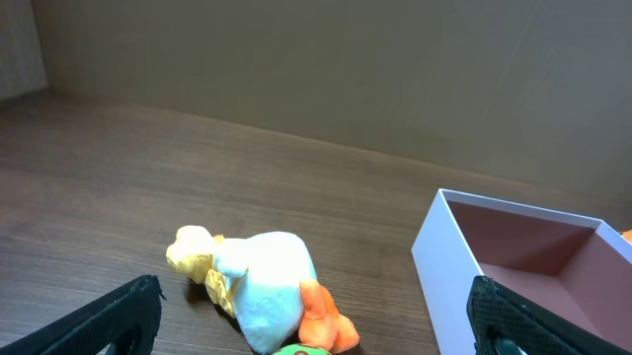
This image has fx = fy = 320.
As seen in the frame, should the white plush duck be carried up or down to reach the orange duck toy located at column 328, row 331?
down
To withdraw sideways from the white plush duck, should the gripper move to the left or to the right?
right
